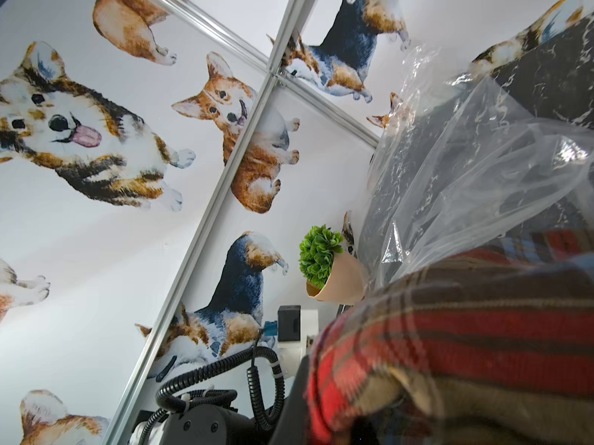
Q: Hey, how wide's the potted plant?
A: about 14.9 cm
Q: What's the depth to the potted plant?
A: about 58.0 cm
